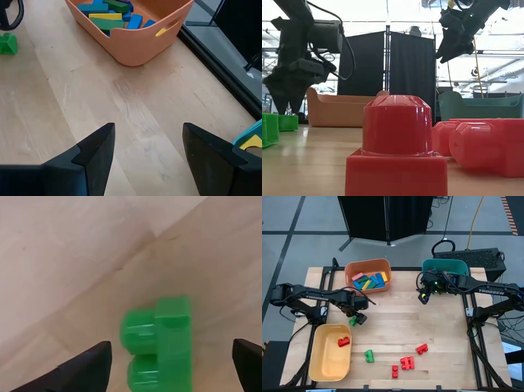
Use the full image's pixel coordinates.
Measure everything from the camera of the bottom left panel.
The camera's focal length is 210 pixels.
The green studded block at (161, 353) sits 0.5 centimetres from the gripper's fingertips.
